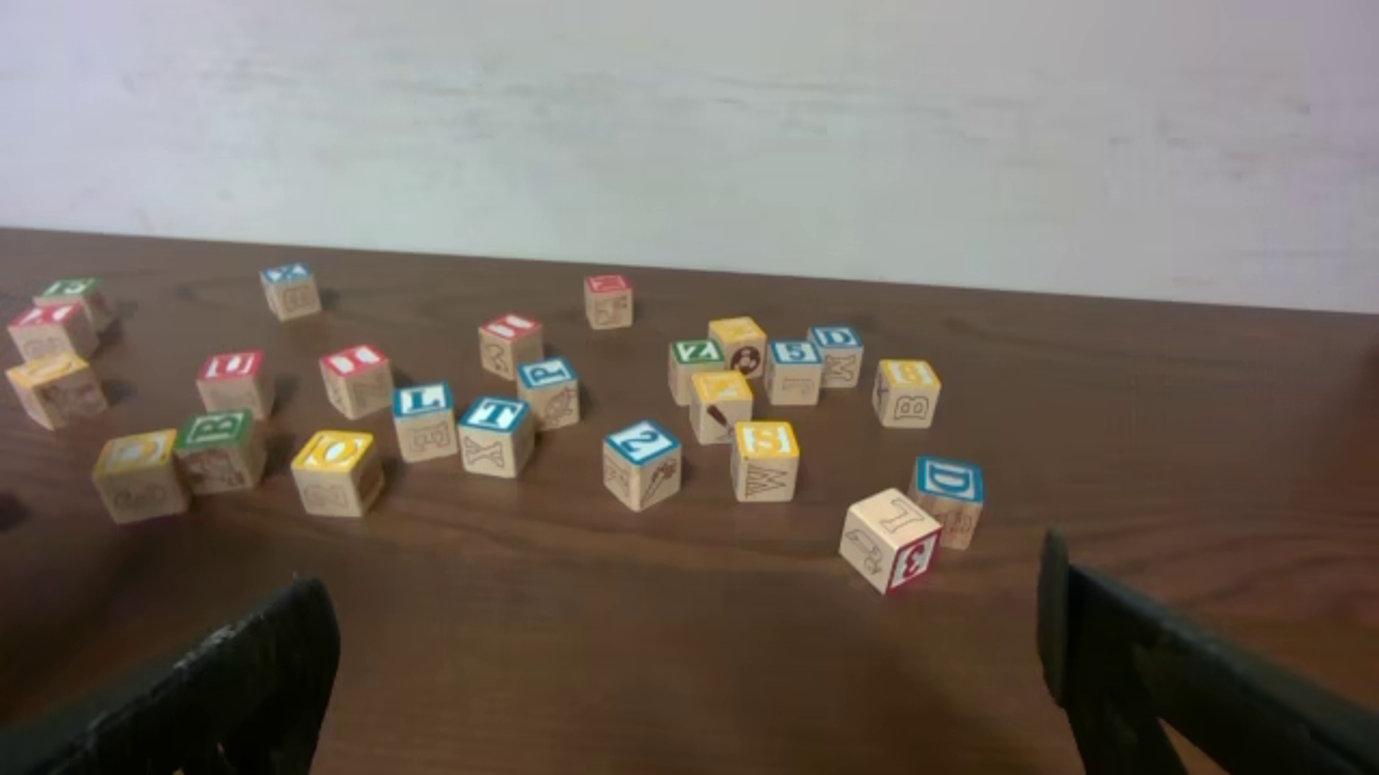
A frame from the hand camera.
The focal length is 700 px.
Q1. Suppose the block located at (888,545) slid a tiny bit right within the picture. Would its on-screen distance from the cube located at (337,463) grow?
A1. Yes

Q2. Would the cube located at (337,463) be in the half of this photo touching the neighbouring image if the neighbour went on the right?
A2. No

